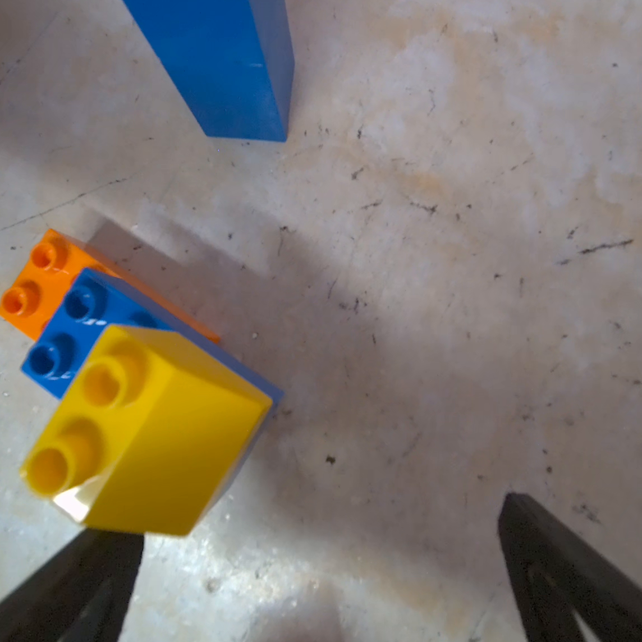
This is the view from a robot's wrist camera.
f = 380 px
Question: Suppose the frame gets spun around a half turn. Would the tall blue brick near 218,34 then be to the right or left of the separate orange brick near 61,256?
A. left B. right
Answer: A

Question: Suppose the tall blue brick near 218,34 got nudged directly toward the separate orange brick near 61,256. Would it move to the right or left in the image?
A. left B. right
Answer: A

